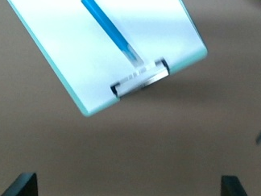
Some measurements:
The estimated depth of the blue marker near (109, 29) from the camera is forty-five centimetres.
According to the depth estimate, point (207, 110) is fifty centimetres from the camera.
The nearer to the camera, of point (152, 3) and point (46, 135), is point (152, 3).
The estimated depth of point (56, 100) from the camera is fifty-one centimetres.
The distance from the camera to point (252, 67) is forty-six centimetres.
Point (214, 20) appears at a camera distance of forty-four centimetres.
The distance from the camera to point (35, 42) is forty-eight centimetres.
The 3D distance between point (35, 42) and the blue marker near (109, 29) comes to twelve centimetres.
